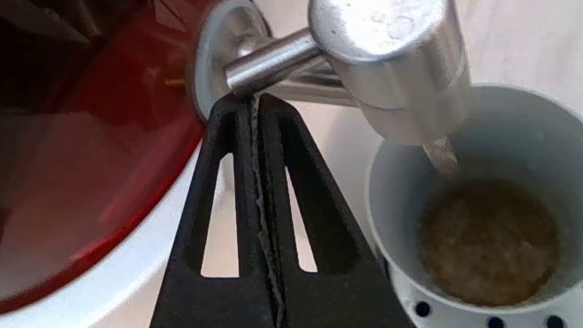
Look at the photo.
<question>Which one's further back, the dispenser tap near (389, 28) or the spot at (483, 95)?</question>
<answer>The spot at (483, 95).</answer>
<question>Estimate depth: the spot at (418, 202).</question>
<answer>25.7 centimeters.</answer>
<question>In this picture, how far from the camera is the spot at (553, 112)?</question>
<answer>20.1 centimeters.</answer>
